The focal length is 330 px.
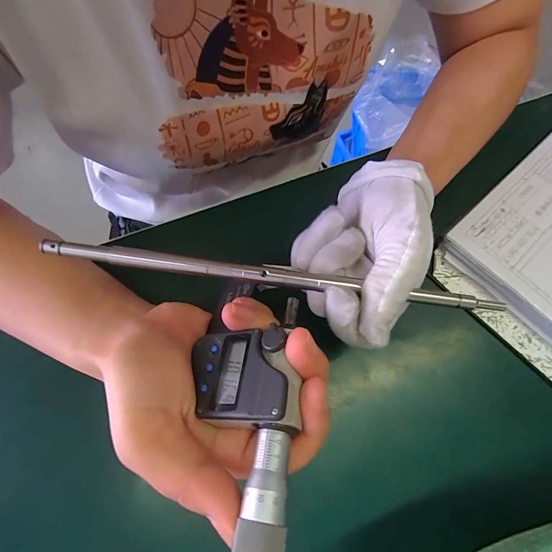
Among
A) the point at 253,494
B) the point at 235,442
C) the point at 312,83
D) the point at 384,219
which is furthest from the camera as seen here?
the point at 312,83

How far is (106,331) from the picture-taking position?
0.162 m

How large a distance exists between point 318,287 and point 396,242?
0.045 m

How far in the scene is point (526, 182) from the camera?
0.833 feet

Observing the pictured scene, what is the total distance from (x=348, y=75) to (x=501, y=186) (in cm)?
14.6

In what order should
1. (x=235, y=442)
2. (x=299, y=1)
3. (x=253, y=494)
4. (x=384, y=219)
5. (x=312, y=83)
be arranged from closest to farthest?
(x=253, y=494), (x=235, y=442), (x=384, y=219), (x=299, y=1), (x=312, y=83)

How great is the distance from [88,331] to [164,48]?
0.501 feet

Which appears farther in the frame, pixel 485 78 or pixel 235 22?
pixel 485 78

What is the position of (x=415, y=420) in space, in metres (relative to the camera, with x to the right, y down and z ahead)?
(0.109, 0.112, 0.254)

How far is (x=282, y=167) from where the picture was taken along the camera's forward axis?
33.1 centimetres

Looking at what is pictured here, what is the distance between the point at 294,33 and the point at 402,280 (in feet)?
0.549

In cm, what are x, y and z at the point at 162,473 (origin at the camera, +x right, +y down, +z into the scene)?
(-4.3, 7.5, 12.4)

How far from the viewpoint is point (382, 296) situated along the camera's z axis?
0.517ft

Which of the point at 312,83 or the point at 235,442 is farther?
the point at 312,83

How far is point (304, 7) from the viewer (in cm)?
19.5

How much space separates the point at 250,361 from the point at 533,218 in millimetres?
239

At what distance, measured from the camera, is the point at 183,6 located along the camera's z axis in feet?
0.551

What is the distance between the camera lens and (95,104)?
0.614 ft

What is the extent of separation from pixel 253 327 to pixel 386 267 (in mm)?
71

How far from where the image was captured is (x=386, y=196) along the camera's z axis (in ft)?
0.578

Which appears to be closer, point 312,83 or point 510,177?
point 312,83

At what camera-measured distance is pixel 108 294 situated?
18.1cm

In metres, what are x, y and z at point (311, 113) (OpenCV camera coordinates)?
(0.027, -0.122, 0.244)
